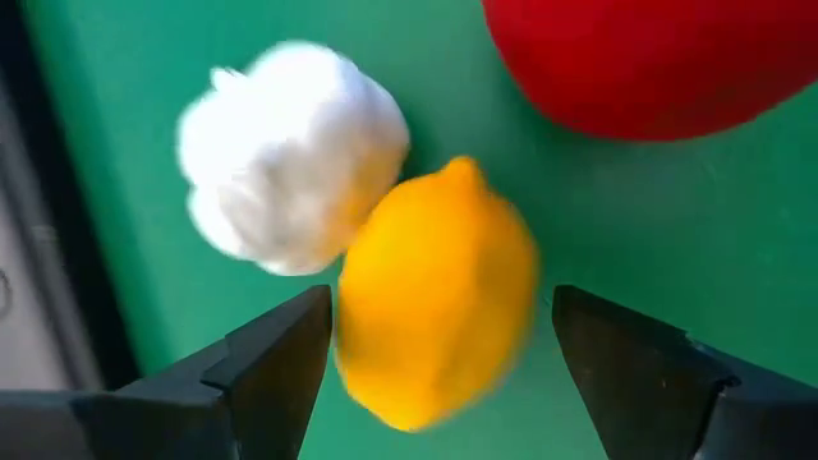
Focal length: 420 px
Q: Would the gripper be moving toward the red fruit @ (637, 69) if it shifted to the right?
A) No
B) Yes
A: B
Q: From the yellow lemon @ (439, 281), in which camera directions and by how much does the red fruit @ (637, 69) lie? Left/right, up/down, forward/back please.
A) left by 32 mm; up by 37 mm; back by 20 mm
B) left by 32 mm; down by 37 mm; back by 20 mm
C) right by 32 mm; down by 37 mm; back by 20 mm
D) right by 32 mm; up by 37 mm; back by 20 mm
A: D
